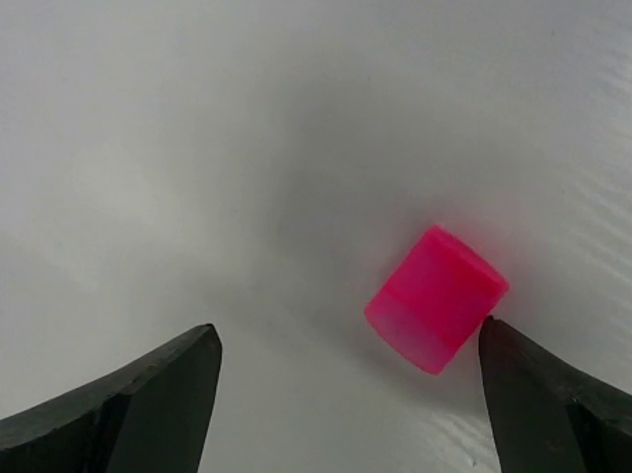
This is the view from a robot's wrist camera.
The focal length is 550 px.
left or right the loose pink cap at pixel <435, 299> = right
